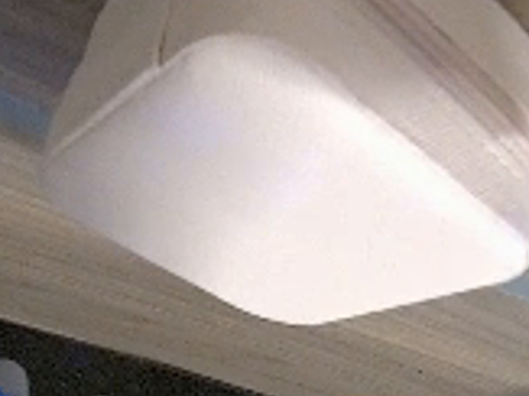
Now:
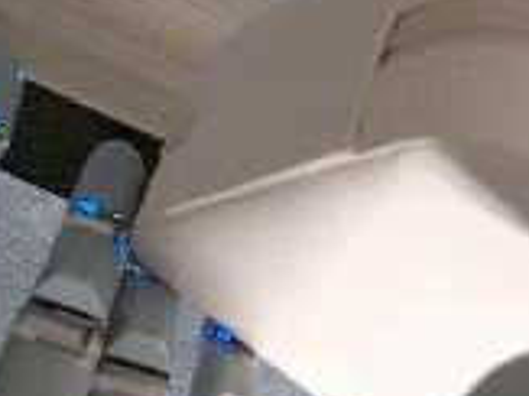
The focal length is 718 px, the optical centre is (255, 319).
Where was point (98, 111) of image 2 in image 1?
out of view
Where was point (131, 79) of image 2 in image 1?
[4, 279]
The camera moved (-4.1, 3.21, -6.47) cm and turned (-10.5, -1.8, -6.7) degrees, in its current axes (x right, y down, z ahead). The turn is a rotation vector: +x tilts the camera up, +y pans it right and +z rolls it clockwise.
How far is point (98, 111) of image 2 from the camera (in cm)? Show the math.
In image 1: out of view, so can't triangulate
Depth ~ 52.2 cm
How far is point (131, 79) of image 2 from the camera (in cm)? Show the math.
In image 1: (4, 279)
Lens distortion: small, but non-square pixels can throw off triangulation
Depth ~ 45.6 cm
